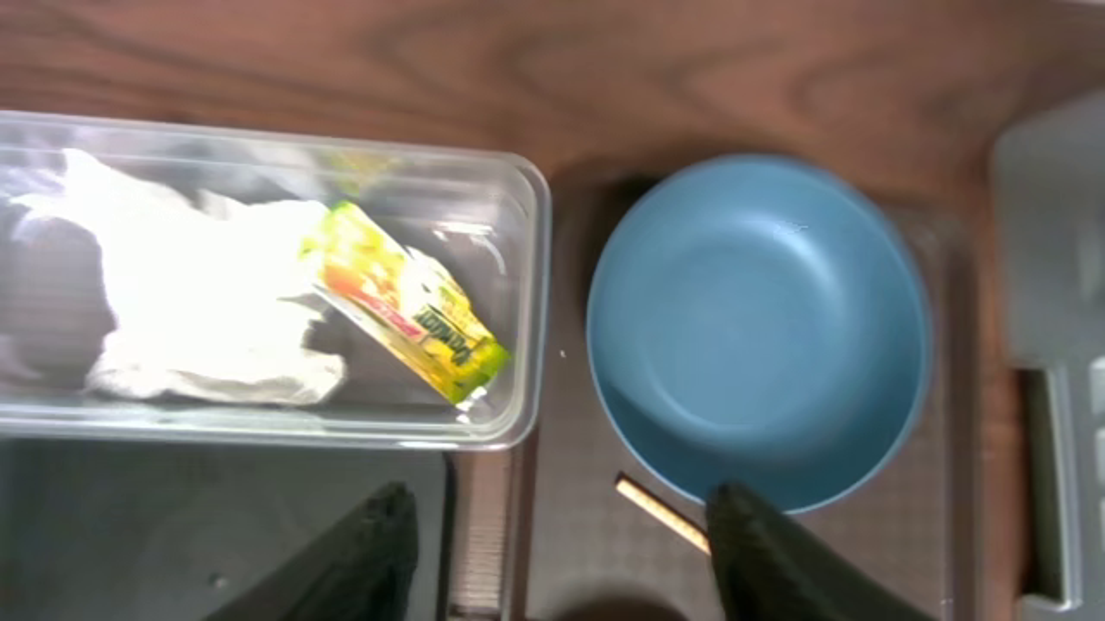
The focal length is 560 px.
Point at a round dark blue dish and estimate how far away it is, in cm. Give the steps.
Location: (762, 321)
Edge pixels: (589, 308), (932, 354)
Apparent size = sqrt((932 - 589)^2 + (354 - 308)^2) = 346 px
Actual size ≈ 20.3 cm
Depth = focal length * actual size / apparent size = 560 * 20.3 / 346 = 32.9 cm
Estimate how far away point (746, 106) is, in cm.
38.6
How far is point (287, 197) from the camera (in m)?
0.314
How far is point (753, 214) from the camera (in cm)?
35.5
